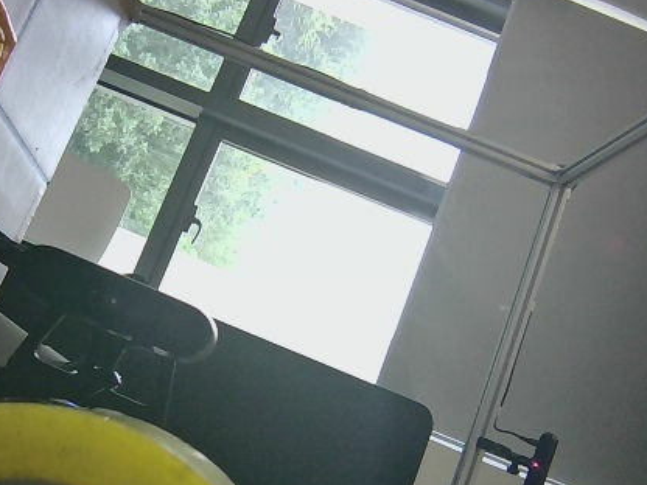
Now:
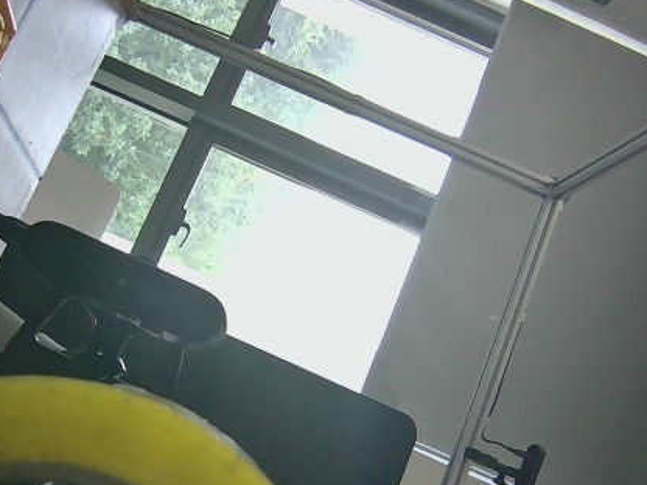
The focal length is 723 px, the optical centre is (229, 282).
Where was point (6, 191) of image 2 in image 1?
[15, 198]
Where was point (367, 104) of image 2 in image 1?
[372, 99]
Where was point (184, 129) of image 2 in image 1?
[193, 125]
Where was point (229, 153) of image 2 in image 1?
[238, 148]
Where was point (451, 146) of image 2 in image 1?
[459, 138]
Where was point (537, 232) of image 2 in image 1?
[544, 220]
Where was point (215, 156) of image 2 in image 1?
[225, 150]
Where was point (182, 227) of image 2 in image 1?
[193, 224]
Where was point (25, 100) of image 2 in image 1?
[30, 107]
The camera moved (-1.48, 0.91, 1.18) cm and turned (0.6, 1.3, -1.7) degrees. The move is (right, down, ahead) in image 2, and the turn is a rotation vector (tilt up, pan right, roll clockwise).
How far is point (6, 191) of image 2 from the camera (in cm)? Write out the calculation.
In image 1: (15, 198)
Lens distortion: small
Without the rotation = (15, 198) rotated by (-0.6, -1.3, 1.7) degrees = (0, 199)
Parallax in y = 199 - 191 = 8 px, too small to triangulate
Estimated depth: about 121.6 cm
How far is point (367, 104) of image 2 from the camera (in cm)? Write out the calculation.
In image 1: (372, 99)
Lens distortion: small
Without the rotation = (372, 99) rotated by (-0.6, -1.3, 1.7) degrees = (360, 112)
Parallax in y = 112 - 104 = 8 px, too small to triangulate
Estimated depth: about 139.0 cm
